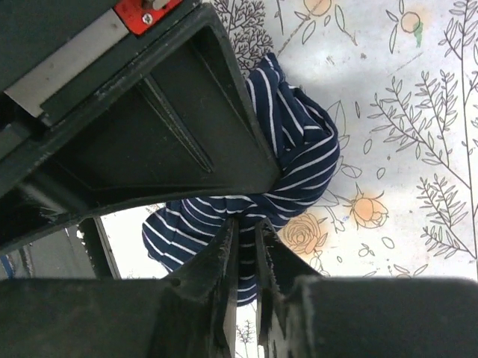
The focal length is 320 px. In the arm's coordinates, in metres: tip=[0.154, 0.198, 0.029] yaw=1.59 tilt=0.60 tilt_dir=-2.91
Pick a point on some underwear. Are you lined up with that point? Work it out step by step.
Underwear: pixel (295, 160)
Where the gripper would land if lowered vertically: (247, 222)
Offset right in the picture ≈ 0.021 m
Offset up in the picture ≈ 0.031 m
Picture right, in the arm's axes = (cos(yaw), sin(yaw)) = (cos(1.59), sin(1.59)) = (-0.019, 1.000)
Picture up, in the arm's axes = (-sin(yaw), cos(yaw)) = (-1.000, -0.019)
Move = offset right · picture right + offset up · picture up = 0.021 · (-0.019, 1.000) + 0.031 · (-1.000, -0.019) = (-0.031, 0.020) m
New position = tip + move = (0.154, 0.198) + (-0.031, 0.020) = (0.123, 0.218) m
Length of the move = √((-0.031)² + 0.020²) = 0.037 m
Lined up (within 0.02 m)? 0.037 ≥ 0.02, so no
